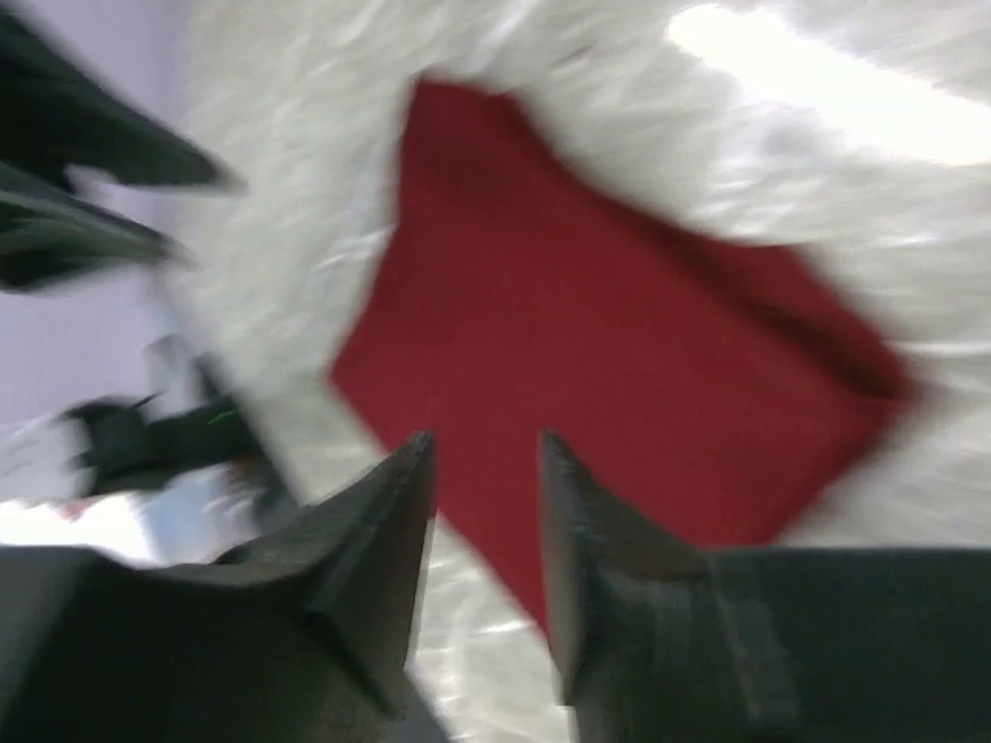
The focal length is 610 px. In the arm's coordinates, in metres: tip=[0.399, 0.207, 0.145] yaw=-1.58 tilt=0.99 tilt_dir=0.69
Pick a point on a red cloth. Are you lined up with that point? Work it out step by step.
Red cloth: pixel (706, 375)
Spot straight below the gripper: (712, 378)
Offset right in the picture ~ -0.002 m
Offset up in the picture ~ 0.001 m
Picture right, in the arm's axes = (cos(yaw), sin(yaw)) = (cos(-1.58), sin(-1.58)) = (-0.009, -1.000)
Picture up, in the arm's axes = (-sin(yaw), cos(yaw)) = (1.000, -0.009)
Move = offset right * picture right + offset up * picture up = -0.002 * (-0.009, -1.000) + 0.001 * (1.000, -0.009) = (0.001, 0.002) m
Target = tip + move = (0.399, 0.207) + (0.001, 0.002) = (0.400, 0.209) m
Distance to move = sqrt(0.001**2 + 0.002**2) = 0.002 m
Lined up (within 0.02 m)? 0.002 < 0.02, so yes
